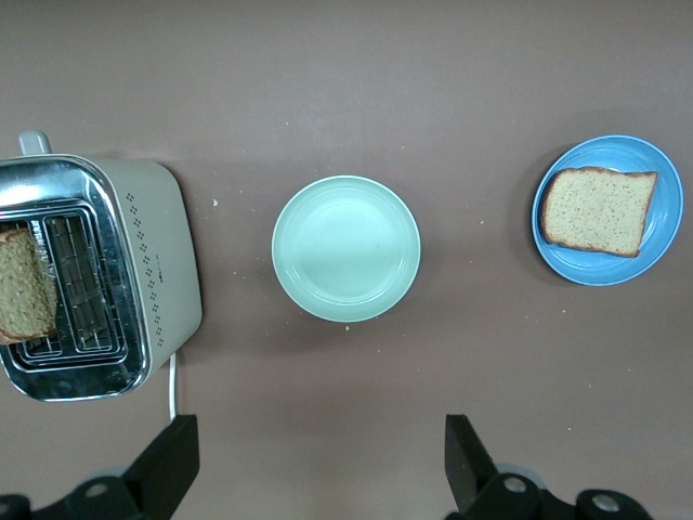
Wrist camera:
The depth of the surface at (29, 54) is 537 mm.
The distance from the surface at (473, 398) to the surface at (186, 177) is 524 mm.
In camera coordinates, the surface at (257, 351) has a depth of 620 mm.
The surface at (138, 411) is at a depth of 641 mm.
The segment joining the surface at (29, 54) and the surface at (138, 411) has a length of 514 mm.
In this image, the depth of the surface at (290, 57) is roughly 536 mm.
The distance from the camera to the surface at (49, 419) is 645 mm.
